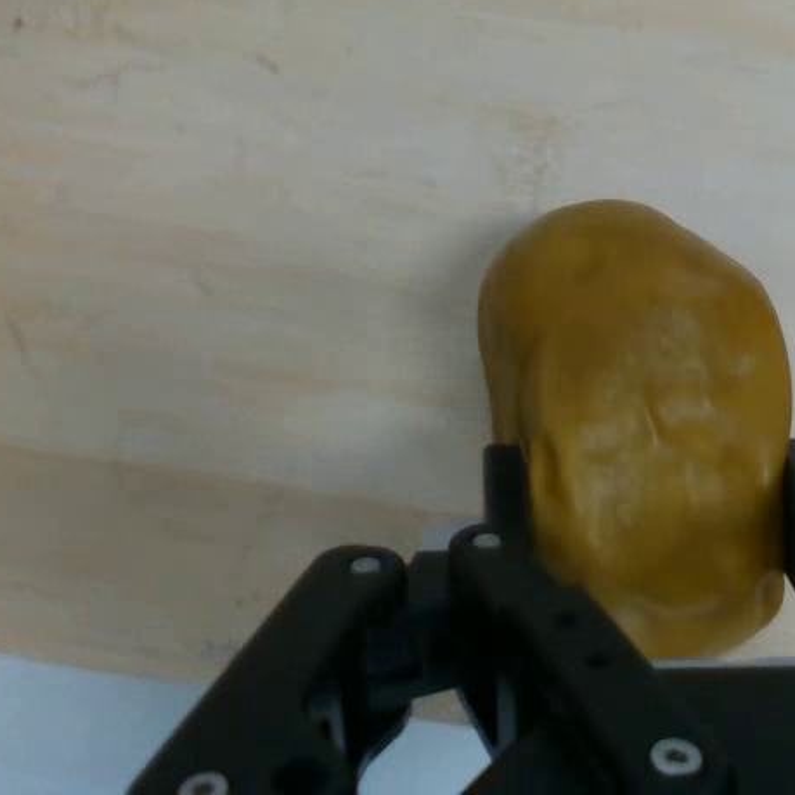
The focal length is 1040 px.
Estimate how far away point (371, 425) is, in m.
0.228
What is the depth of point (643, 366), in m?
0.170
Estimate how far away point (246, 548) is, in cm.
22.4
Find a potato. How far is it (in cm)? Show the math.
Location: (634, 349)
Opposite edges: (522, 447), (790, 406)
Size in pixels = √((790 - 522)² + (447 - 406)²) = 271 px
Real size ≈ 4.6 cm
Depth = focal length · real size / size in pixels = 1040 · 4.6 / 271 = 17.7 cm
